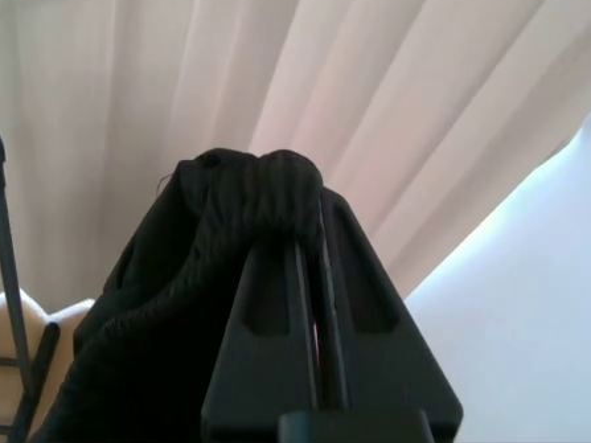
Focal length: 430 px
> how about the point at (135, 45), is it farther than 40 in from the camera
No
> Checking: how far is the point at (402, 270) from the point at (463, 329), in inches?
~8.3 in
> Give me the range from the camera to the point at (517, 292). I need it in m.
The depth is 0.976 m.
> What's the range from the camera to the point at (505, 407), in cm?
Its depth is about 94.7 cm.
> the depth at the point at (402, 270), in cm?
118.3 cm or so.
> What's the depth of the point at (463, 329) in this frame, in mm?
That's 1101 mm.
